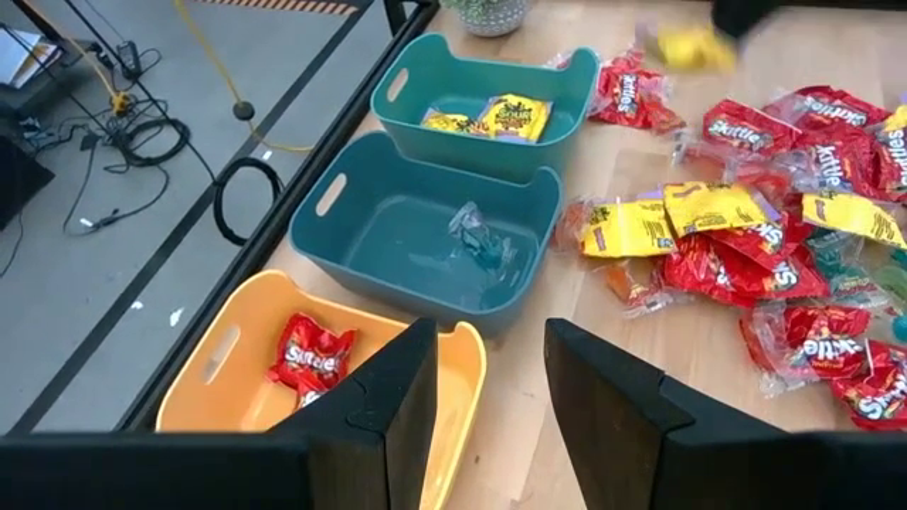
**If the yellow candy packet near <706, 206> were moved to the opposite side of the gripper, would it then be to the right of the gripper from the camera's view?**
no

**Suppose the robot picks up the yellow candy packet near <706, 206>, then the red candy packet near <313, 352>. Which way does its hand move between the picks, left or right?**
left

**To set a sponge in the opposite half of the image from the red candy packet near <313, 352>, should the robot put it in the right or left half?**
right

